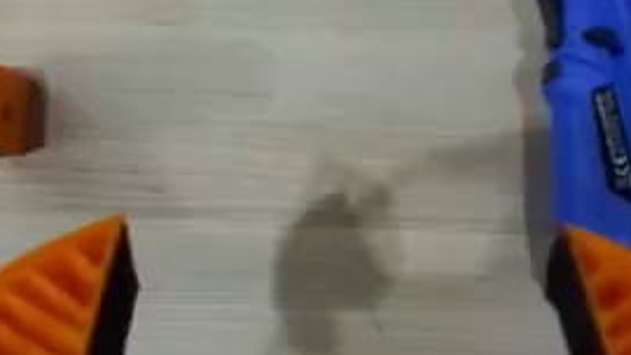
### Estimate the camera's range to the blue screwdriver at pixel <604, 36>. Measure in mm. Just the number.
351

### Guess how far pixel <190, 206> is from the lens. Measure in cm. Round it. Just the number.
40

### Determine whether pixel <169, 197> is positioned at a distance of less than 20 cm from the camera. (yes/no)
no

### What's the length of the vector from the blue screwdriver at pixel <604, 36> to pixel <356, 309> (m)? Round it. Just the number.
0.16

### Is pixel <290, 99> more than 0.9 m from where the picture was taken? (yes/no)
no

